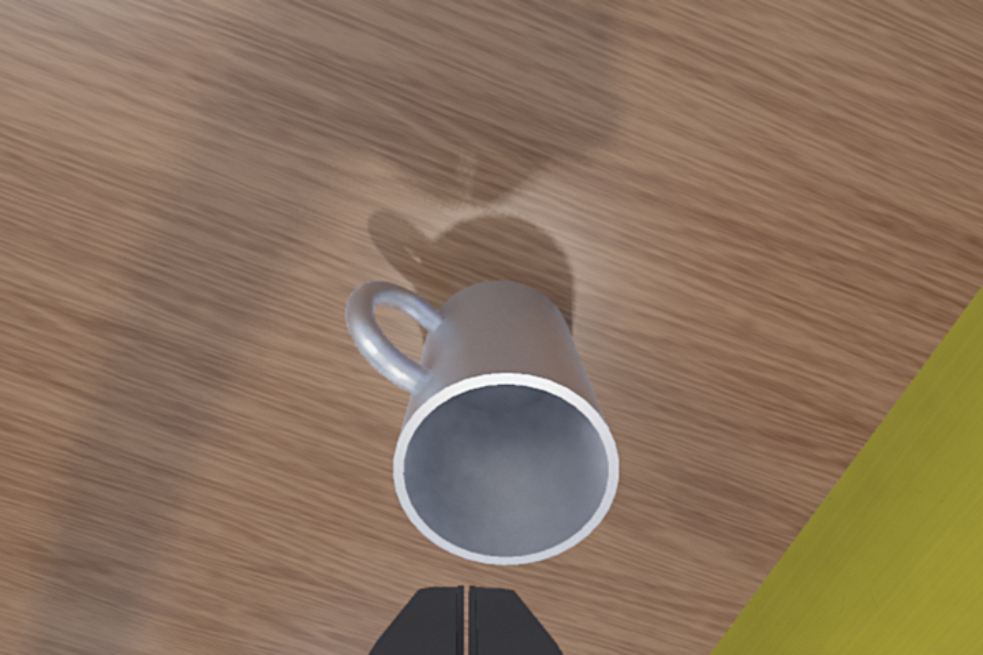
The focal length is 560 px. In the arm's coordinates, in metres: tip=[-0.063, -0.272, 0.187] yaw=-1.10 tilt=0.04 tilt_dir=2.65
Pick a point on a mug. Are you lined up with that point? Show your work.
Mug: pixel (496, 438)
Going straight down, the gripper lands at: (477, 314)
Offset right in the picture ≈ 0.010 m
Offset up in the picture ≈ -0.052 m
Picture right, in the arm's axes = (cos(yaw), sin(yaw)) = (cos(-1.10), sin(-1.10)) = (0.454, -0.891)
Picture up, in the arm's axes = (-sin(yaw), cos(yaw)) = (0.891, 0.454)
Move = offset right * picture right + offset up * picture up = 0.010 * (0.454, -0.891) + (-0.052) * (0.891, 0.454) = (-0.042, -0.033) m
New position = tip + move = (-0.063, -0.272) + (-0.042, -0.033) = (-0.105, -0.305) m
Length of the move = sqrt((-0.042)^2 + (-0.033)^2) = 0.053 m
Lined up (within 0.02 m)? 0.053 >= 0.02, so no
